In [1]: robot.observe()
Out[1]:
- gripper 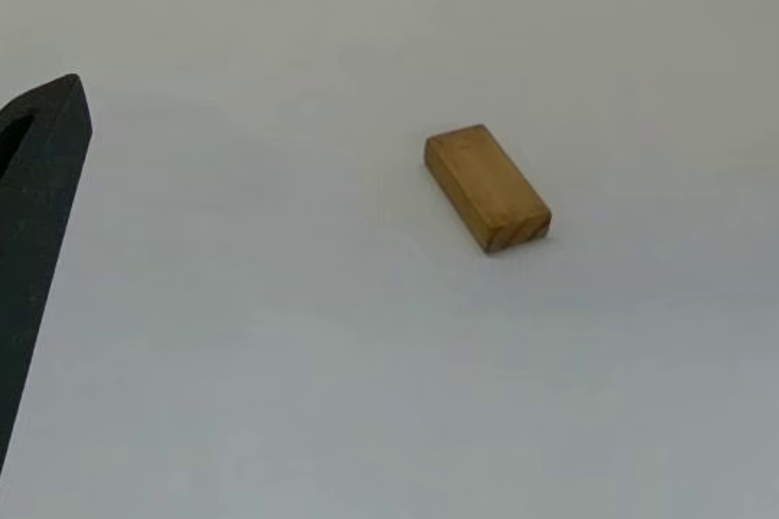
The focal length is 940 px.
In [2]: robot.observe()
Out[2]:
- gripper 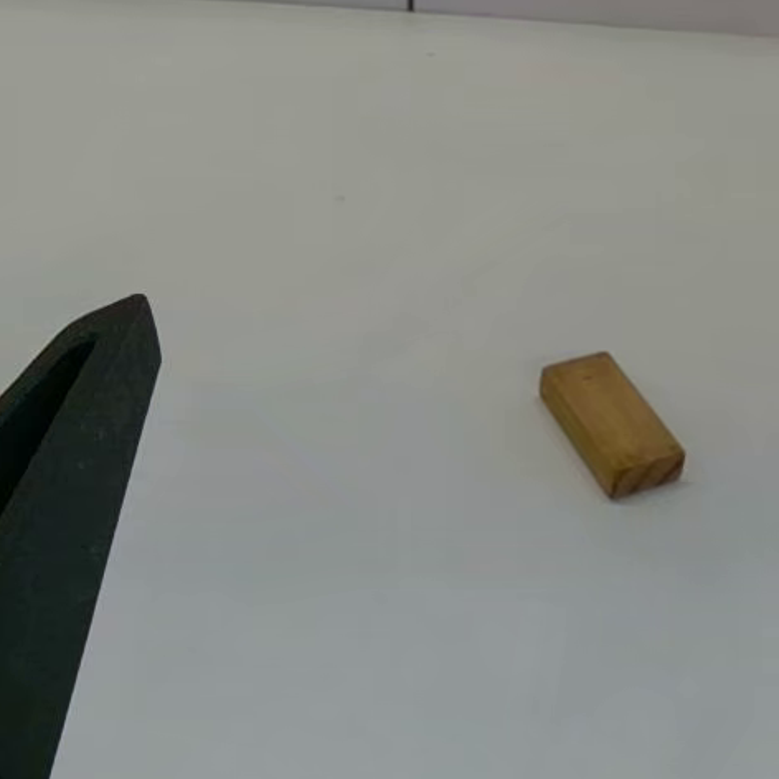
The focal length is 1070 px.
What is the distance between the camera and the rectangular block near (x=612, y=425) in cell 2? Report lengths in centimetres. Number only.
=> 36.8
